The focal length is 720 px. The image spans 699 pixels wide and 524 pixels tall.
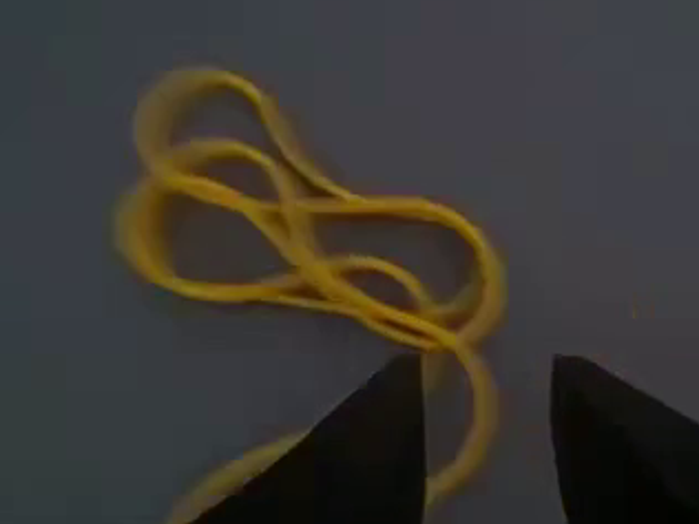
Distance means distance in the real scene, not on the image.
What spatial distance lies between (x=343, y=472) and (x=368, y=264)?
83 millimetres

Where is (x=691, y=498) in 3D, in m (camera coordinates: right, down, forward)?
(0.031, 0.021, 0.062)

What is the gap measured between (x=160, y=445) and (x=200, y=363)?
18 mm

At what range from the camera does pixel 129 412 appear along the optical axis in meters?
0.15

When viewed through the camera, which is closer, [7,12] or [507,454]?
[507,454]

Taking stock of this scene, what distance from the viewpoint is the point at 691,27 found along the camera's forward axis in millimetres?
151

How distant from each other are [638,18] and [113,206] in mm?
121

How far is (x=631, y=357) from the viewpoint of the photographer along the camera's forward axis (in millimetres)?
142

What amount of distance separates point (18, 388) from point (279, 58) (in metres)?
0.09

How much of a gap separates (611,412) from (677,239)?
7.7 centimetres

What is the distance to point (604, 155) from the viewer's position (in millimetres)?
149

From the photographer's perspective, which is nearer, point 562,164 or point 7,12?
point 562,164

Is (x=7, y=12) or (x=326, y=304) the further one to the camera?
(x=7, y=12)

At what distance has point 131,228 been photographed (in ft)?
0.51

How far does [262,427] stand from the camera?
14.9 centimetres

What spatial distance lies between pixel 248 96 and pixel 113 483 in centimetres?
8.5

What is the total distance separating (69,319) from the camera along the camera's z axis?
0.516 feet

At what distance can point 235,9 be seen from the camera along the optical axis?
16.4 centimetres

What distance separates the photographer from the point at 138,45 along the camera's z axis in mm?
165

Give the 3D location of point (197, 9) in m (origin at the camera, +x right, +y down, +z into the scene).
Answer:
(-0.033, -0.056, 0.165)

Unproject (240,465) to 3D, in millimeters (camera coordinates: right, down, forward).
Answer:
(-22, 41, 148)
